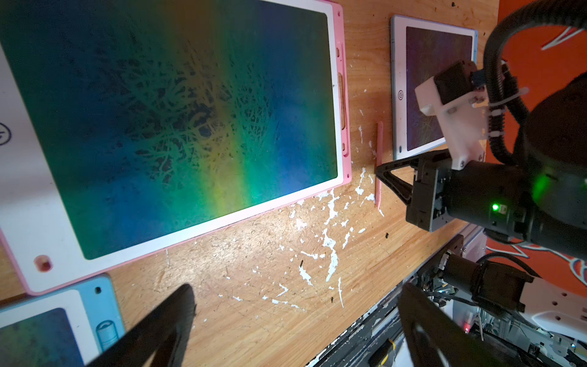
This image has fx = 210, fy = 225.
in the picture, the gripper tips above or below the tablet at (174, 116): below
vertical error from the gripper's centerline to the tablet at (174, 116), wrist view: 57 mm up
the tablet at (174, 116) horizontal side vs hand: left
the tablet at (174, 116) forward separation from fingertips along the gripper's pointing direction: 96 mm
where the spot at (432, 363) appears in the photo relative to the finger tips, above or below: below
